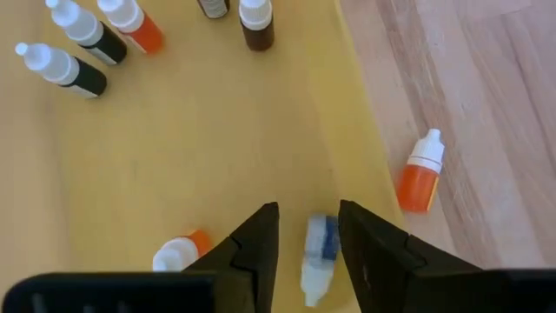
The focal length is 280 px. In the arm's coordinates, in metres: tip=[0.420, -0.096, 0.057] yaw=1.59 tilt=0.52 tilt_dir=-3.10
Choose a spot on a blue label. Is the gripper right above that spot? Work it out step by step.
Blue label: pixel (332, 236)
Going straight down, the gripper lands at: (299, 208)
Gap right in the picture ≈ 0.016 m
Gap up in the picture ≈ -0.014 m
Picture right, in the arm's axes = (cos(yaw), sin(yaw)) = (cos(1.59), sin(1.59)) = (-0.019, 1.000)
Picture up, in the arm's axes = (-sin(yaw), cos(yaw)) = (-1.000, -0.019)
Move = gap right · picture right + gap up · picture up = 0.016 · (-0.019, 1.000) + (-0.014) · (-1.000, -0.019) = (0.014, 0.016) m
Goal = tip + move = (0.420, -0.096) + (0.014, 0.016) = (0.434, -0.080) m
Length of the move = √(0.014² + 0.016²) = 0.021 m
Lined up (within 0.02 m)? 0.021 ≥ 0.02, so no
